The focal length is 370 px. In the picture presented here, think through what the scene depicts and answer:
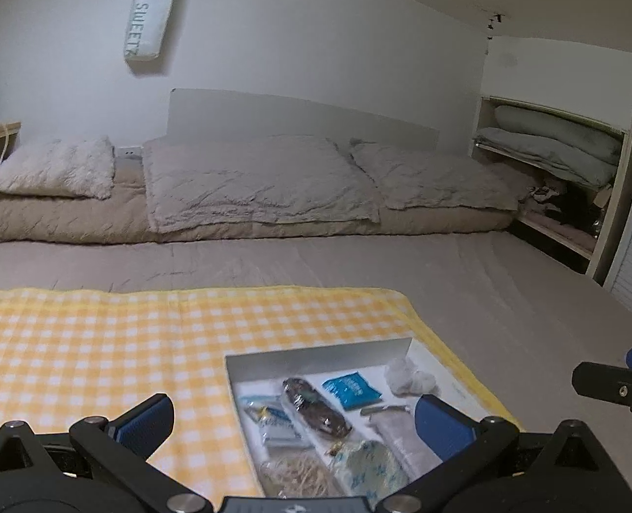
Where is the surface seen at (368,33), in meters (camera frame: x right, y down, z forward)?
(0.219, -0.912, 1.269)

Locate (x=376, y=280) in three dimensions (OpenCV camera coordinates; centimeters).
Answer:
(14.6, 5.6, 87.2)

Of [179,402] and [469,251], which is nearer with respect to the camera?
[179,402]

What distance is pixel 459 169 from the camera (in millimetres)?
1409

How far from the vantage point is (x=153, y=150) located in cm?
103.2

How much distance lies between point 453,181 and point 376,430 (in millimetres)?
1149

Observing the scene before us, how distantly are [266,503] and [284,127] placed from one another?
137.4 cm

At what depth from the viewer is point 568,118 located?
1.184 metres

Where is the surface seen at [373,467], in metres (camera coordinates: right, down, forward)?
(0.064, 0.218, 0.334)

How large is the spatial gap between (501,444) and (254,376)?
449 mm

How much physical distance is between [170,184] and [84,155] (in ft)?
0.907

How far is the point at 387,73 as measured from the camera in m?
1.373

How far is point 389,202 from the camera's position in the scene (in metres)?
1.202

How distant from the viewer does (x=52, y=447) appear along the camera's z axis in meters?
0.068

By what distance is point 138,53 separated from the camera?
92.6 centimetres

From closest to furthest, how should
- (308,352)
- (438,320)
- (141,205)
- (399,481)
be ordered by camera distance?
1. (399,481)
2. (308,352)
3. (438,320)
4. (141,205)

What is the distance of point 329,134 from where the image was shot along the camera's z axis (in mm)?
1393

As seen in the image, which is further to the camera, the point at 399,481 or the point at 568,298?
the point at 568,298

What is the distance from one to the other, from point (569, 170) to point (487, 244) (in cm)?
47.2

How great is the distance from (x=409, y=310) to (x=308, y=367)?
1.074 ft

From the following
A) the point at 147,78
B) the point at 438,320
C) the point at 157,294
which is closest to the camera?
the point at 157,294

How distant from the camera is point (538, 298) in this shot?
92.2cm

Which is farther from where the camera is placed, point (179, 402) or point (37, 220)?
point (37, 220)
